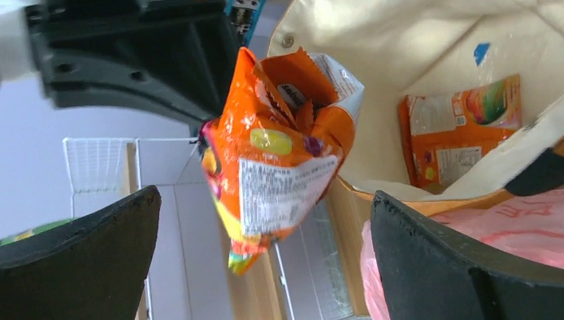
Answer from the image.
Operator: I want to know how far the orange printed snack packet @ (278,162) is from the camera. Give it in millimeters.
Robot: Around 153mm.
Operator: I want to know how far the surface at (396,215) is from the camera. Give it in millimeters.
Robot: Around 116mm.
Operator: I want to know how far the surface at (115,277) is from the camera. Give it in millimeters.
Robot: Around 108mm.
